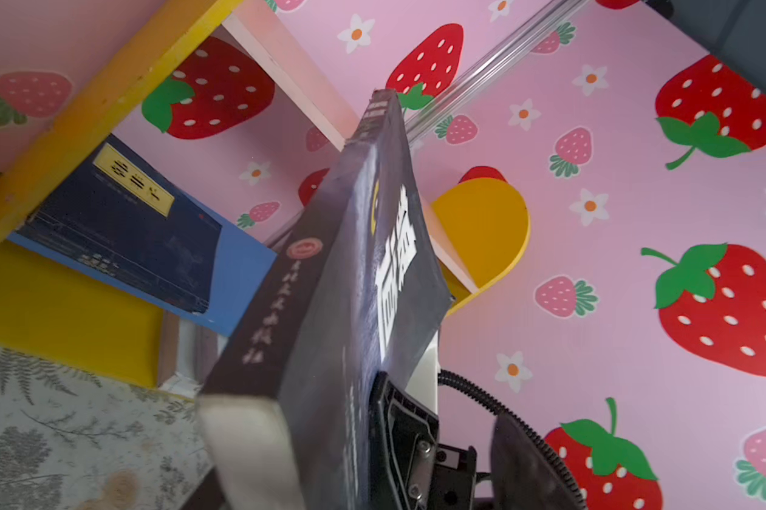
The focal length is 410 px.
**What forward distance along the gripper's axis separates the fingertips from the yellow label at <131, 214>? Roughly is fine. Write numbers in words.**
three hundred thirty-two millimetres

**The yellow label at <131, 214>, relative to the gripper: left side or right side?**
left

